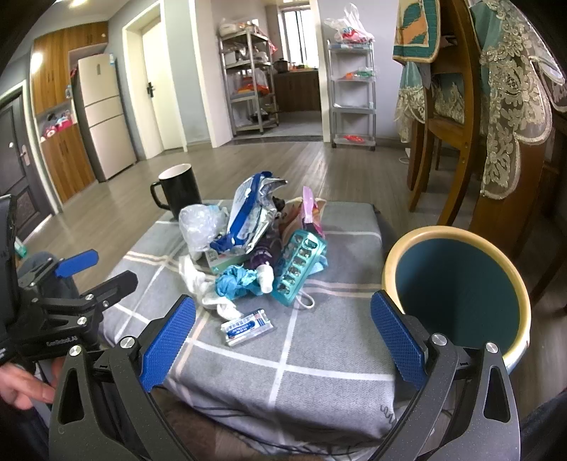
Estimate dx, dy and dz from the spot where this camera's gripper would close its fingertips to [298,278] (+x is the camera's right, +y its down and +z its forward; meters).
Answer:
(0.016, 0.017, 0.133)

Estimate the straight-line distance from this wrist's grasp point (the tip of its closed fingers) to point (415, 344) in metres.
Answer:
0.081

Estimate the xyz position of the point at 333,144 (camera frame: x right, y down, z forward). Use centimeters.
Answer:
(37.3, -68.9, 153.9)

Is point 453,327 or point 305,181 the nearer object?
point 453,327

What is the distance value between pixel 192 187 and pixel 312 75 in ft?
11.061

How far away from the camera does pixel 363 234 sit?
361 mm

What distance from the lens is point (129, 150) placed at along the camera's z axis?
221.3 centimetres

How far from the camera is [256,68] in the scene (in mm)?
2065

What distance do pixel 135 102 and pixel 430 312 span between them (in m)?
3.242

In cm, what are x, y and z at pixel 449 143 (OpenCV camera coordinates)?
(44.2, -24.4, 42.1)

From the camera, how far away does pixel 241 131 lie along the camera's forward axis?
2.474 meters

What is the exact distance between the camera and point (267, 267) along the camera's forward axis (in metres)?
0.274

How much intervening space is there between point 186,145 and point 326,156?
5.316ft

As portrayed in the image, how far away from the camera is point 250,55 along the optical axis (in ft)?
5.467

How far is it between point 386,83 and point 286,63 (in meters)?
2.382

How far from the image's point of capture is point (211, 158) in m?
1.732

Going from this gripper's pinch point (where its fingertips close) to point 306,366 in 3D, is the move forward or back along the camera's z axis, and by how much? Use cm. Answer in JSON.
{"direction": "forward", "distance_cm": 7.3}

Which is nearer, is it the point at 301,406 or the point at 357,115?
the point at 301,406

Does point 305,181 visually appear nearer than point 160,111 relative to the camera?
Yes

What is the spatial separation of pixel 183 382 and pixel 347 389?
7.20 inches

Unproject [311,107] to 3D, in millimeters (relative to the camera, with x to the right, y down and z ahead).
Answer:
(431, -2033, 3055)

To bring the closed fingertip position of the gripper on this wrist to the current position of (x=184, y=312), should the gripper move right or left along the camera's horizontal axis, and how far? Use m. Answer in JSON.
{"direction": "left", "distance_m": 0.050}

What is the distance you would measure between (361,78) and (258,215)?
1463mm

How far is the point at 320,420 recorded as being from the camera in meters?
0.157

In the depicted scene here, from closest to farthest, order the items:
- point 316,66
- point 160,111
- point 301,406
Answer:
point 301,406 → point 160,111 → point 316,66

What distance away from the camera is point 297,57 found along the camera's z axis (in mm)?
3062

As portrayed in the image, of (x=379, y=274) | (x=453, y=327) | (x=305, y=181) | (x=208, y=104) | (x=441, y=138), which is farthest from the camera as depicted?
(x=208, y=104)
